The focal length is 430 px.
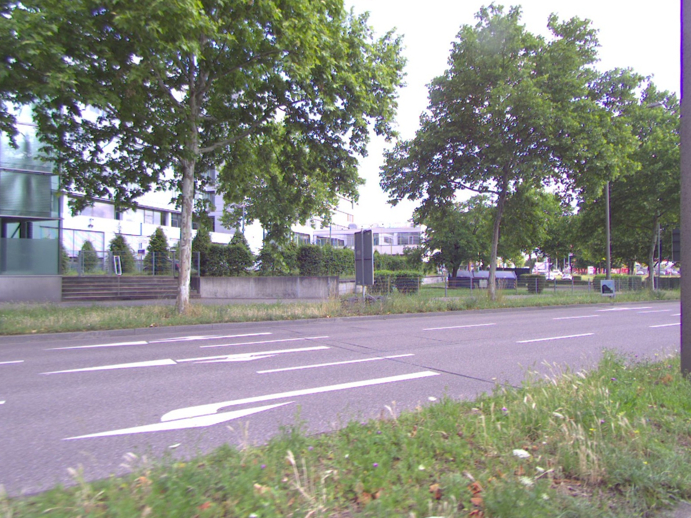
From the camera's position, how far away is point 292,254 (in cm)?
2563

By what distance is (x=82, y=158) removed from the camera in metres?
19.7

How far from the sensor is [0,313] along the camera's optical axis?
1226 centimetres

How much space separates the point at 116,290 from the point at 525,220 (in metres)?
21.0

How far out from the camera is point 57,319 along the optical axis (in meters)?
10.9

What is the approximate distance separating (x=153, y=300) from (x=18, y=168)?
803 cm

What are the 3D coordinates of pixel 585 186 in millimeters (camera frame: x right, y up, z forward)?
(12302, 3570, 23112)

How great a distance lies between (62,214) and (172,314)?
37.2 feet

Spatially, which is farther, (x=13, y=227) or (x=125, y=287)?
(x=125, y=287)

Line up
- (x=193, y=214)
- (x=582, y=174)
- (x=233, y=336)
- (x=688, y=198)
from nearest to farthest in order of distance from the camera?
(x=233, y=336) → (x=582, y=174) → (x=688, y=198) → (x=193, y=214)

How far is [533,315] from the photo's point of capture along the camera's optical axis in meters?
15.2

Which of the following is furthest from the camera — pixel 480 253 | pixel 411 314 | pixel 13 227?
pixel 480 253

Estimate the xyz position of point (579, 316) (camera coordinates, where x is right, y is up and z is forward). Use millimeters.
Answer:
(7556, -1808, 14480)

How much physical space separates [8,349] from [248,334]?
187 inches

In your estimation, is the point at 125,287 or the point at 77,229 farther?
the point at 125,287

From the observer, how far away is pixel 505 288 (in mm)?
22283

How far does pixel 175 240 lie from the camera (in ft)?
83.9

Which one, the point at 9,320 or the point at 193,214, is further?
the point at 193,214

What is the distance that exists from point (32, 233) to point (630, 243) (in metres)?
57.0

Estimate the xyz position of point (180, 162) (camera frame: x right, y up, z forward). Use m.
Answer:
(-6.13, 3.44, 15.92)

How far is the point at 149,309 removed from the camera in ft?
44.1

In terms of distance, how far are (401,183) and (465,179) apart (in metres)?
4.55

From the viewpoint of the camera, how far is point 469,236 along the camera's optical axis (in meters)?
41.8
